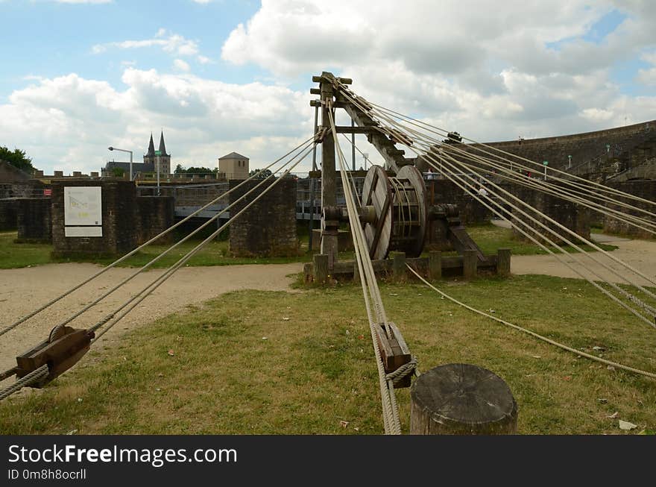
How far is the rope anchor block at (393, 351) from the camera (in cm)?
288.1
